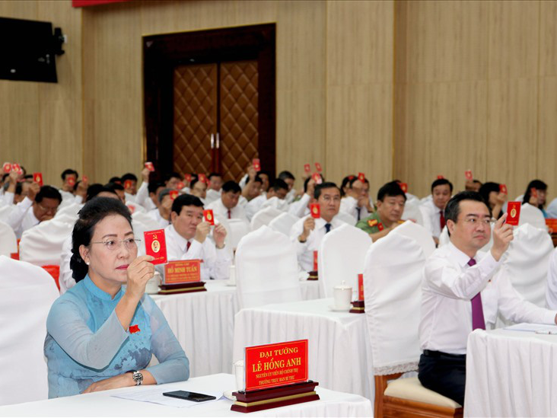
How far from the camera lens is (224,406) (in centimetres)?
224

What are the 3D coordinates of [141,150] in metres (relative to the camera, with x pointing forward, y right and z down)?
(14.43, -2.26, -0.96)

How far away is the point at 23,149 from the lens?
16.6 meters

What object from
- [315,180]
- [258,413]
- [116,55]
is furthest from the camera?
[116,55]

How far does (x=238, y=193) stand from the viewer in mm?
8992

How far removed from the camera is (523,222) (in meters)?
7.64

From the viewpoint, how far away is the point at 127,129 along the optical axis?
47.9 feet

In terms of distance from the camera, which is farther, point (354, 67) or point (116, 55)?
point (116, 55)

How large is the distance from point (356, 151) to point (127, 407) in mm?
9562

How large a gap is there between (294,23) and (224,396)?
10.7 m

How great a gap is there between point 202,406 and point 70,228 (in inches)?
153

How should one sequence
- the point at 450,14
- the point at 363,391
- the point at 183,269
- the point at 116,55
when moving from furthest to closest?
the point at 116,55 → the point at 450,14 → the point at 183,269 → the point at 363,391

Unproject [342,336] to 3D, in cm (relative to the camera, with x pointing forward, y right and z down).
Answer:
(399, 29, 59)

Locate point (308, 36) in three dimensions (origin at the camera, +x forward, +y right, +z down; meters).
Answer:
(12.45, 0.43, -2.46)

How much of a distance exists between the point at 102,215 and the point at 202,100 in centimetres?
1151

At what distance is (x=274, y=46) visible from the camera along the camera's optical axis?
42.3ft

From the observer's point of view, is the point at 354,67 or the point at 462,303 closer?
the point at 462,303

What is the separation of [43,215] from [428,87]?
20.0 ft

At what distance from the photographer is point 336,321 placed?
402 centimetres

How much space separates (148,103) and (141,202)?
3427mm

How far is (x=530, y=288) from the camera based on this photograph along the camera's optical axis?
4.99 m

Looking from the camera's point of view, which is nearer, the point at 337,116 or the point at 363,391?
the point at 363,391

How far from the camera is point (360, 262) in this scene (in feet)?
16.3
